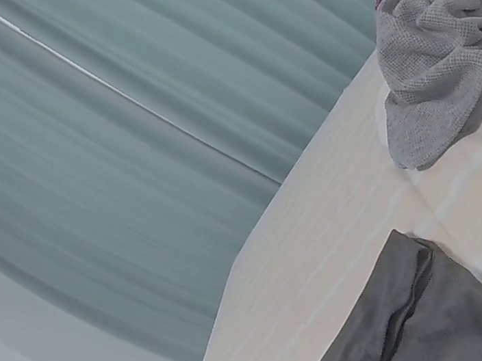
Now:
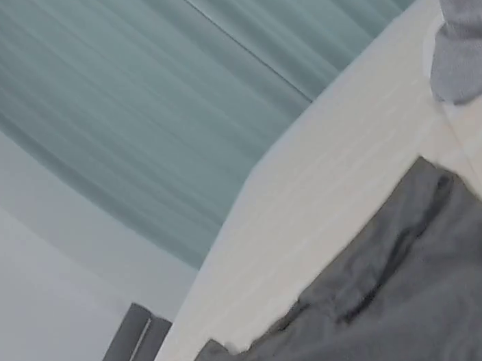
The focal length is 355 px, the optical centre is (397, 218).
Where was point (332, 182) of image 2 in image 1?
[314, 266]
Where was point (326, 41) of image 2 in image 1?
[285, 123]
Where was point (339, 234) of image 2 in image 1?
[330, 322]
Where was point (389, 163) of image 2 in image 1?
[365, 240]
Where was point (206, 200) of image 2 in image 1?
[194, 299]
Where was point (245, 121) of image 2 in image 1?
[219, 214]
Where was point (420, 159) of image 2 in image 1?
[394, 233]
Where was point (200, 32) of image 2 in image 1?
[162, 134]
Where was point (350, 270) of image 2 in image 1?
out of view
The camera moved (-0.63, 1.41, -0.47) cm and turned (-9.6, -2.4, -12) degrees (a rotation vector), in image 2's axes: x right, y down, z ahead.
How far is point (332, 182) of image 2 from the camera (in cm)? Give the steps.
Match in image 1: (314, 266)
Lens distortion: small
Without the rotation = (314, 266) rotated by (9.6, 2.4, 12) degrees = (328, 190)
Parallax in y = 190 - 182 = 8 px, too small to triangulate
Estimated depth ≈ 48.4 cm
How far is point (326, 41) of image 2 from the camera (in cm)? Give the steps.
Match in image 1: (285, 123)
Lens distortion: too large to triangulate
Estimated depth ≈ 142.9 cm
